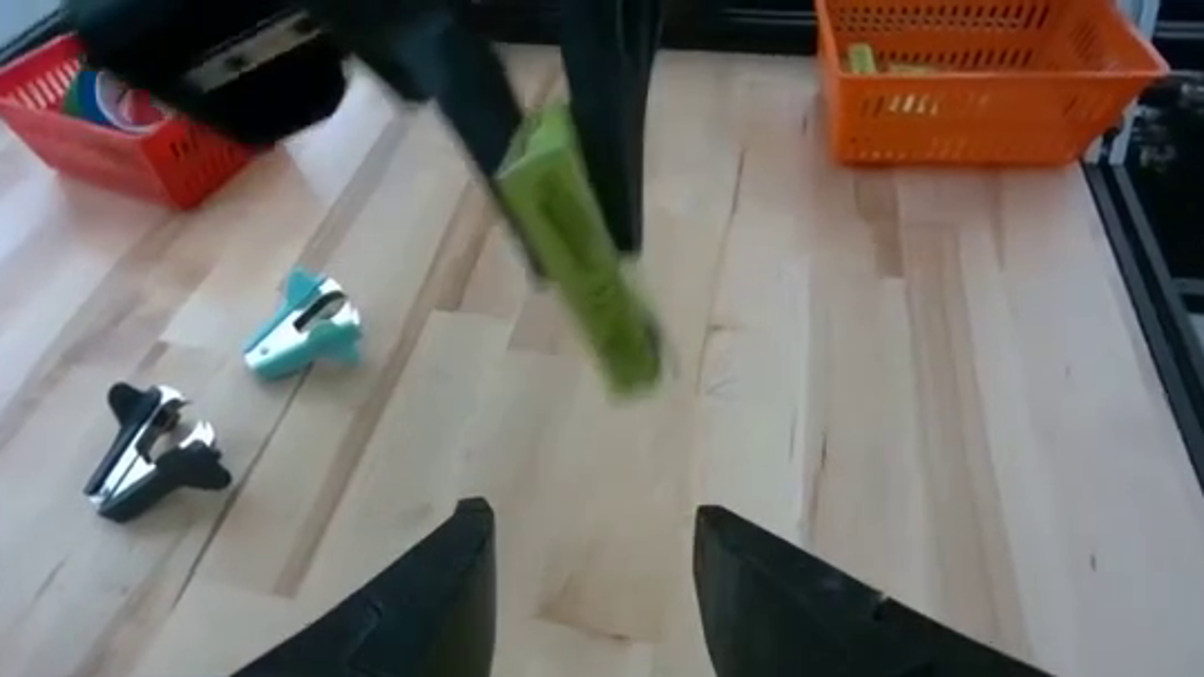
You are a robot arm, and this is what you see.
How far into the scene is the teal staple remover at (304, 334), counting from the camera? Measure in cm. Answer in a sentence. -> The teal staple remover at (304, 334) has a depth from the camera of 32.7 cm.
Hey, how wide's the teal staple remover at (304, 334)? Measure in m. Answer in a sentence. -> The teal staple remover at (304, 334) is approximately 0.043 m in width.
